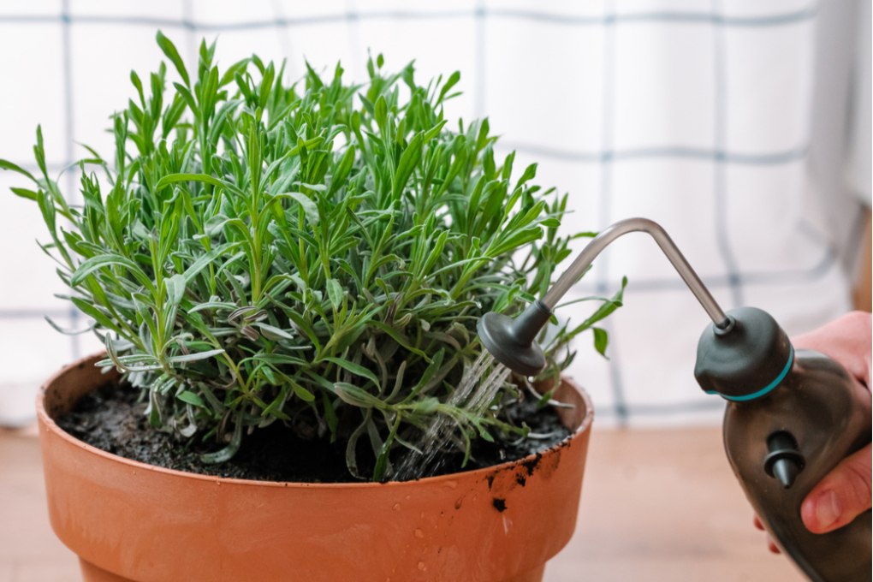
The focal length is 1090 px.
To grasp the shower head nozzle at pixel 516,339, the gripper must open about 3 cm.
The distance between the camera and the shower head nozzle at pixel 516,339 comes out to 38 cm.
